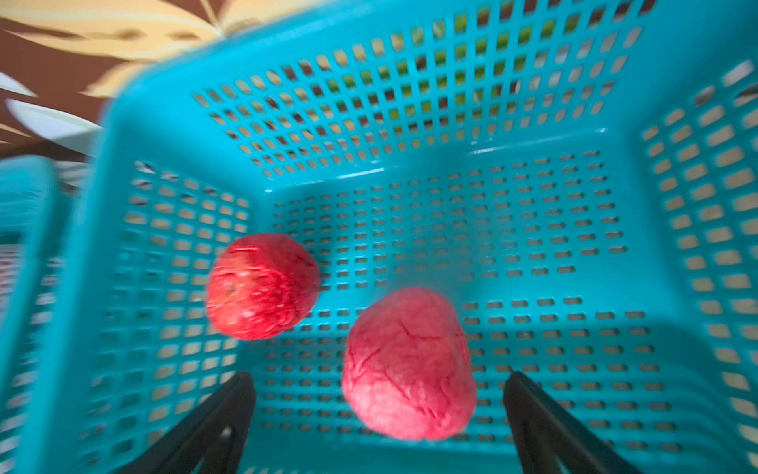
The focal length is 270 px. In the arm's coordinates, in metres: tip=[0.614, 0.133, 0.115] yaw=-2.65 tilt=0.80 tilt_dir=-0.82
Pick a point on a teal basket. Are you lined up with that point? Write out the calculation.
Teal basket: pixel (509, 155)
Spot straight below the gripper: (392, 376)
Offset right in the image: about 0.074 m
Offset up in the image: about 0.133 m
Image right, in the arm's axes = (cos(yaw), sin(yaw)) = (cos(-2.65), sin(-2.65)) = (-0.882, -0.472)
Image up, in the arm's axes = (-sin(yaw), cos(yaw)) = (0.472, -0.882)
Move = offset right * image right + offset up * image up = 0.074 * (-0.882, -0.472) + 0.133 * (0.472, -0.882) = (-0.002, -0.152) m
Target = tip + move = (0.614, 0.133) + (-0.002, -0.152) = (0.612, -0.019) m
Length of the move = sqrt((-0.002)^2 + (-0.152)^2) = 0.152 m
Lined up (within 0.02 m)? 0.152 >= 0.02, so no
